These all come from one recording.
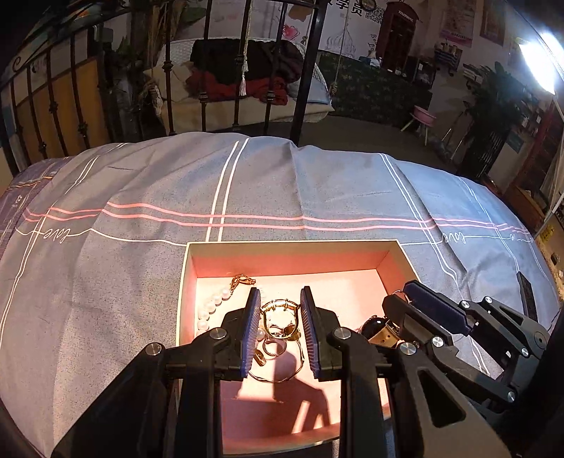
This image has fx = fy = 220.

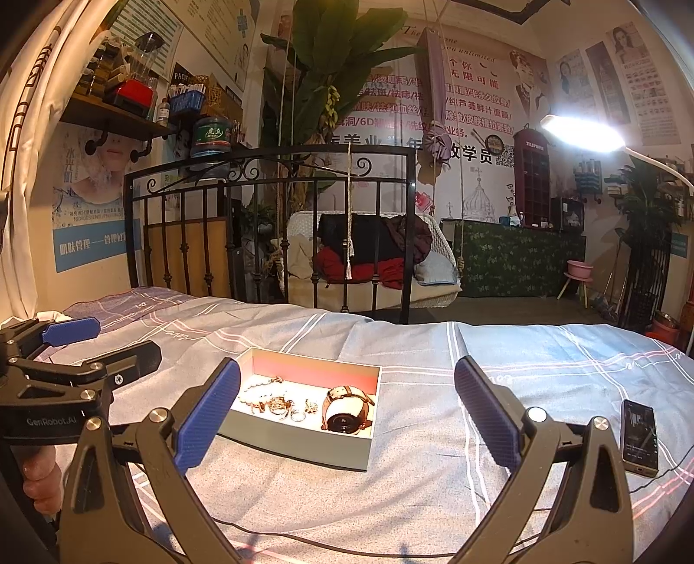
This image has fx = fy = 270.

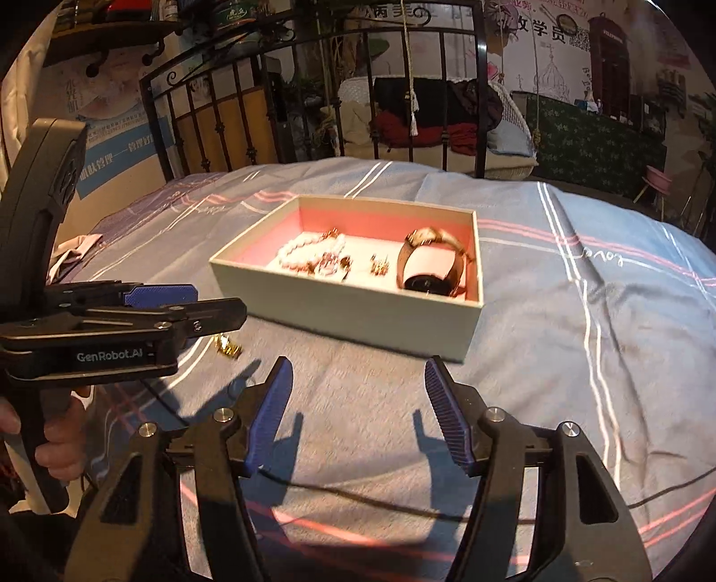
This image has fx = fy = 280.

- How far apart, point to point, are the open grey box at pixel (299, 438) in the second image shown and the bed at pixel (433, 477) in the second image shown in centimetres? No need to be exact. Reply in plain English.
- Going straight from the open grey box at pixel (299, 438) in the second image shown to the bed at pixel (433, 477) in the second image shown covers 14 centimetres.
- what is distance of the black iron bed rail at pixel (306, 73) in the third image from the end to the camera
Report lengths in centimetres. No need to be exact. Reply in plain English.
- The estimated depth of the black iron bed rail at pixel (306, 73) in the third image from the end from the camera is 59 centimetres.
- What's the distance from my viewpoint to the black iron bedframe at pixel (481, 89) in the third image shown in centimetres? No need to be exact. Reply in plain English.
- From the lens, the black iron bedframe at pixel (481, 89) in the third image shown is about 62 centimetres away.
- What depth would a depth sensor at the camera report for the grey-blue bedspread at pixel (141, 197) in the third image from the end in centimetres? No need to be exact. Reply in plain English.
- The distance between the camera and the grey-blue bedspread at pixel (141, 197) in the third image from the end comes out to 22 centimetres.
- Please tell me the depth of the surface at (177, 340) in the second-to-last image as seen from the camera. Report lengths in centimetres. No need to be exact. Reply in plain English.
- Relative to the camera, the surface at (177, 340) in the second-to-last image sits at a depth of 47 centimetres.
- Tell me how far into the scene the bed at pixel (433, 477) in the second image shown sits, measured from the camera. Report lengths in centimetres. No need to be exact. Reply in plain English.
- The bed at pixel (433, 477) in the second image shown is at a depth of 20 centimetres.
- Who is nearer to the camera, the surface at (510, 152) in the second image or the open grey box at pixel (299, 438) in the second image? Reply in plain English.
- In the comparison between the surface at (510, 152) in the second image and the open grey box at pixel (299, 438) in the second image, the closer to the camera is the open grey box at pixel (299, 438) in the second image.
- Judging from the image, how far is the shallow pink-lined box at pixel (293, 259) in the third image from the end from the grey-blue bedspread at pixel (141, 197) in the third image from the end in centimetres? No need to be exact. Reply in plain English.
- The 3D distance between the shallow pink-lined box at pixel (293, 259) in the third image from the end and the grey-blue bedspread at pixel (141, 197) in the third image from the end comes to 20 centimetres.
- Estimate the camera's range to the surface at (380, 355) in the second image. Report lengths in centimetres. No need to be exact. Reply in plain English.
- From the lens, the surface at (380, 355) in the second image is about 47 centimetres away.
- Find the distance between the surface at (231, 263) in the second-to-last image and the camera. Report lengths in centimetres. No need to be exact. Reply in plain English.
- Looking through the camera, the surface at (231, 263) in the second-to-last image is about 101 centimetres away.
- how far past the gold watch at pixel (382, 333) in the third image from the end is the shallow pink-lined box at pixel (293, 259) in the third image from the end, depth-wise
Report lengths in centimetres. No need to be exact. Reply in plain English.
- The shallow pink-lined box at pixel (293, 259) in the third image from the end is farther from the camera than the gold watch at pixel (382, 333) in the third image from the end by 5 centimetres.
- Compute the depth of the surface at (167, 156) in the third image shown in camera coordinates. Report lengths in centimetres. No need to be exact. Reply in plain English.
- The surface at (167, 156) in the third image shown appears at a camera distance of 91 centimetres.
